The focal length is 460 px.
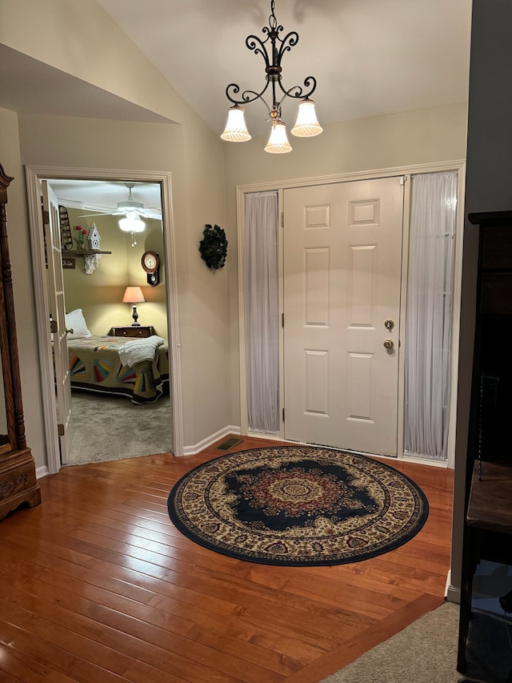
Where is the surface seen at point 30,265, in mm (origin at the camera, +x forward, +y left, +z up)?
(3197, 1572, 529)

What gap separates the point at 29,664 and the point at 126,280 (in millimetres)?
6703

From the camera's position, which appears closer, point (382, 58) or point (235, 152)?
point (382, 58)

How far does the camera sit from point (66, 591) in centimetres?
211

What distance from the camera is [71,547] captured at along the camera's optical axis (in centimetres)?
248

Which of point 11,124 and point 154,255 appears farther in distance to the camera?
point 154,255

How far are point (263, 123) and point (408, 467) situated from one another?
114 inches

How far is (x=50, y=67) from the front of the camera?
8.24 ft

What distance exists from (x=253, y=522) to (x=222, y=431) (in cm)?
151

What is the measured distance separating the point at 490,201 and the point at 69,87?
2.46 m

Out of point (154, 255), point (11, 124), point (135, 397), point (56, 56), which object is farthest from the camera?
point (154, 255)

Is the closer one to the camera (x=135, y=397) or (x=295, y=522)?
(x=295, y=522)

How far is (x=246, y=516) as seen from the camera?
2764mm

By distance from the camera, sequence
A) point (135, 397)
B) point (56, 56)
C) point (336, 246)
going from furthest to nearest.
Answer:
point (135, 397) > point (336, 246) > point (56, 56)

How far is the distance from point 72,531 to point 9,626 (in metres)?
0.75

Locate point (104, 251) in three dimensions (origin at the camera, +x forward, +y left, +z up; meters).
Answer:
(7.52, 2.48, 1.48)

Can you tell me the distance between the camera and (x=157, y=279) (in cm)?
765

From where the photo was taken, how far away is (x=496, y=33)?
5.41ft

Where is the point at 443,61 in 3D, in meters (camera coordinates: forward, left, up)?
(2.88, -1.18, 1.76)

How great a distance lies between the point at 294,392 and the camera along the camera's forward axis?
13.0 feet

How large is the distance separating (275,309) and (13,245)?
2.03 m

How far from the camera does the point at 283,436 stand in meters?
4.05

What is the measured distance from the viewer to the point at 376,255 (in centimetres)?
350
